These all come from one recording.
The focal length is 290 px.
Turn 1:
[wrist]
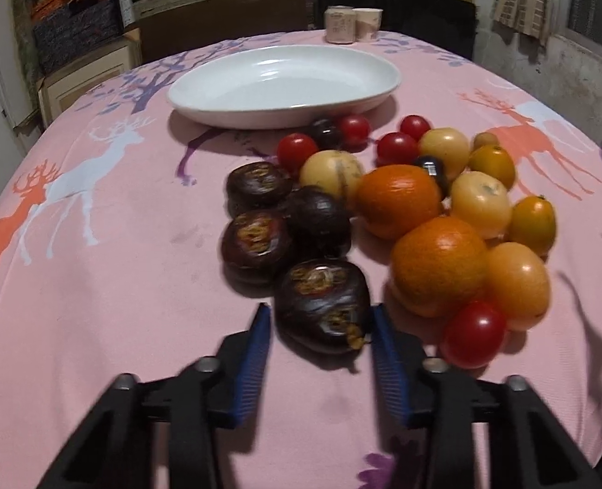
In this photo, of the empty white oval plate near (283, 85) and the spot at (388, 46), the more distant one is the spot at (388, 46).
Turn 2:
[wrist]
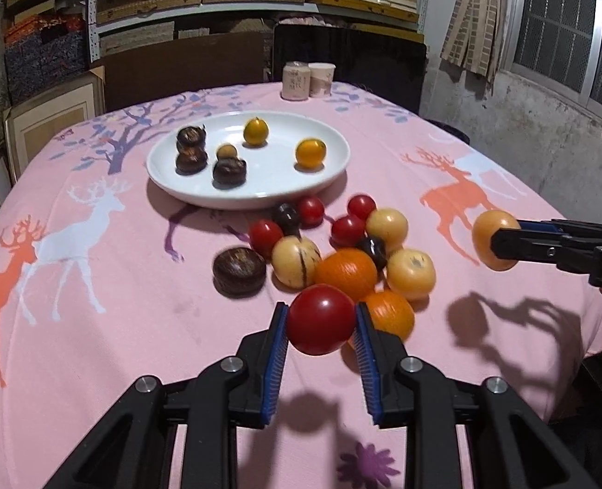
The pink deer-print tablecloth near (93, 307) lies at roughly 18.7 cm from the camera.
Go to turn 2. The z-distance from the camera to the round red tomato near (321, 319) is 10.4 cm.
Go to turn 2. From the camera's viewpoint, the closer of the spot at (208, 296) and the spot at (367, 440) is the spot at (367, 440).
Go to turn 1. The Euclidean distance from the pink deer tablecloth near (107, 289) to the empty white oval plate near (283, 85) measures 29.1 cm.
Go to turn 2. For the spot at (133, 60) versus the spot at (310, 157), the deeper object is the spot at (133, 60).
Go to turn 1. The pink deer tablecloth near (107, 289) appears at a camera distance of 14.0 cm.
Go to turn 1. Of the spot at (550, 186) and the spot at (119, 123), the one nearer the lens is the spot at (550, 186).
